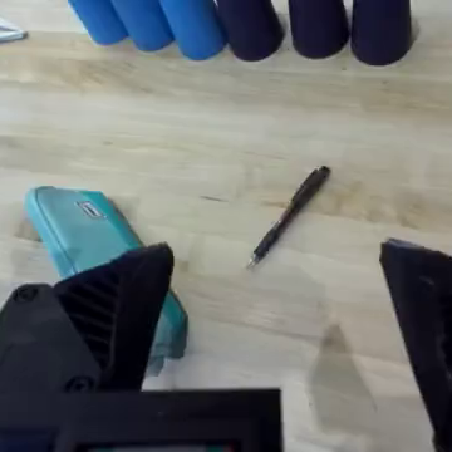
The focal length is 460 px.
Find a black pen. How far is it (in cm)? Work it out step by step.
Position in the image: (317, 177)
Edges: (247, 266), (326, 167)
Size in the image = sqrt((326 - 247)^2 + (266 - 167)^2) = 127 px
Real size ≈ 14.1 cm
Distance = focal length * real size / size in the image = 460 * 14.1 / 127 = 51.1 cm
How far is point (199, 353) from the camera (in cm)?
48.3
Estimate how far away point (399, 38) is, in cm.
52.7
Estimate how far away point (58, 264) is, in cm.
44.9
